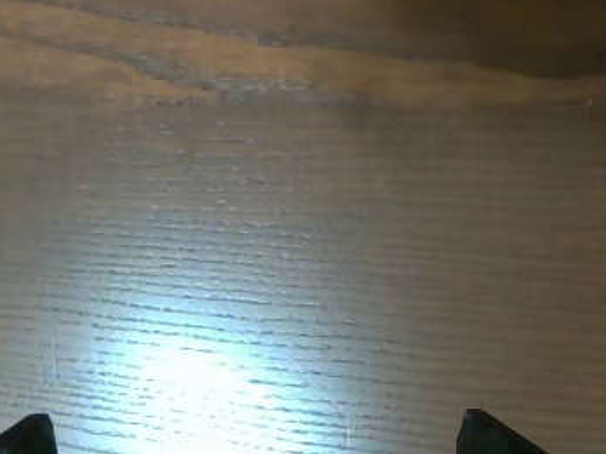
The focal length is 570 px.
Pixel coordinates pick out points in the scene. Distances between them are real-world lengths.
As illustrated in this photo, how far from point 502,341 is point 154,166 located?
0.148m

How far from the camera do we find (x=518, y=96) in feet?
0.677

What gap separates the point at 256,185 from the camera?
0.214 m

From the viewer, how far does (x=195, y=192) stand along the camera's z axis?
21.6 centimetres

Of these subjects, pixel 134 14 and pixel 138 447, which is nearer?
pixel 134 14

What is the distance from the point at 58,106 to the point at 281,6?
0.093 metres

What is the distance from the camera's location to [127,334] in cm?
22.5

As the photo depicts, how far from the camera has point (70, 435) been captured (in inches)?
9.17

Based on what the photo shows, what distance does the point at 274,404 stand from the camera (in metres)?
0.226

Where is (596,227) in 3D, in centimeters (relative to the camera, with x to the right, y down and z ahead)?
(10.4, 0.0, 21.1)

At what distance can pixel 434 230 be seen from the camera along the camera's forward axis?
0.701 feet

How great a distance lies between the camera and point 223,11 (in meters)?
0.206

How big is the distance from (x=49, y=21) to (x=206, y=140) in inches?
2.95

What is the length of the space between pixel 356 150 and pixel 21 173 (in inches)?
5.20

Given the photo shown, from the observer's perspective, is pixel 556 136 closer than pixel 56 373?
Yes

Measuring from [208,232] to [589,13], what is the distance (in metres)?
0.153

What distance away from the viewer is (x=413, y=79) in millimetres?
207

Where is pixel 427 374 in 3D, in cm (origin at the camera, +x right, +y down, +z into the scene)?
(4.8, 5.7, 22.1)

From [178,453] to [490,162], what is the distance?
169 millimetres

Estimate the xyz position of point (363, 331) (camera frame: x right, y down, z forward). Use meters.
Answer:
(0.023, 0.041, 0.220)
